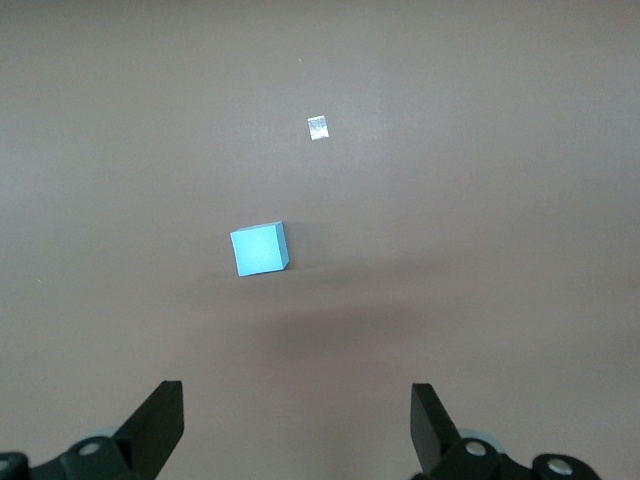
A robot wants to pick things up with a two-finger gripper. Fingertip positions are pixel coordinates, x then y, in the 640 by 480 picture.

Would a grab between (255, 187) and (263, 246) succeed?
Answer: No

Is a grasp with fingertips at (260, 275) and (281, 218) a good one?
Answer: Yes

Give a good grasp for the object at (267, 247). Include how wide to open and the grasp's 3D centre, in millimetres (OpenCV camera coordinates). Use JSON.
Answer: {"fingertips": [[232, 253], [290, 241]], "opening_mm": 81, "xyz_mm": [-85, 4, 533]}

